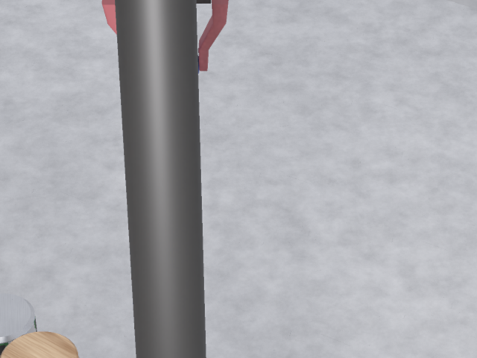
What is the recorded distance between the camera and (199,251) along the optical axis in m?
0.948

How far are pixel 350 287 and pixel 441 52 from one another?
928mm

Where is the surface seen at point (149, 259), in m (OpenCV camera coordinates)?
(-0.058, 0.052, 0.935)

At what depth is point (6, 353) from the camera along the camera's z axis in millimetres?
1408

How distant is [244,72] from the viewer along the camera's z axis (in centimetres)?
362.1

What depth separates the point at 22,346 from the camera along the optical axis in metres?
1.416

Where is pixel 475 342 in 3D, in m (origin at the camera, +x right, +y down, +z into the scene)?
(0.473, 0.327, 2.871)

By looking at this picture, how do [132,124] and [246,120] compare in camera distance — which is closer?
[132,124]

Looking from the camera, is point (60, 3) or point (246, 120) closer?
point (246, 120)

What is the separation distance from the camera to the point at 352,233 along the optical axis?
10.287ft

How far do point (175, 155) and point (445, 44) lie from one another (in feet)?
9.516

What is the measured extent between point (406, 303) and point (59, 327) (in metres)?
0.711

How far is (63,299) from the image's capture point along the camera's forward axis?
117.14 inches

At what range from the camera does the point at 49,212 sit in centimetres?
319.6

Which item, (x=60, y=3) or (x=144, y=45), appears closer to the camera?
(x=144, y=45)

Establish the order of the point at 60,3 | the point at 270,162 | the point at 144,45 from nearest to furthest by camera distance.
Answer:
the point at 144,45 < the point at 270,162 < the point at 60,3

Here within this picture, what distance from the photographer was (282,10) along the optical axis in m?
3.853

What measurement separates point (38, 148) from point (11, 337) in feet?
6.389

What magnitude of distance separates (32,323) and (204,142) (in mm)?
1931

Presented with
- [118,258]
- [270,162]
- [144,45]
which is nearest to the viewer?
[144,45]

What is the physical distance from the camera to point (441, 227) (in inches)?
123.92

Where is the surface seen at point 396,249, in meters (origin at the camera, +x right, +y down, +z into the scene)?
(0.341, 0.152, 3.092)

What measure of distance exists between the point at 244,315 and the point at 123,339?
252 mm
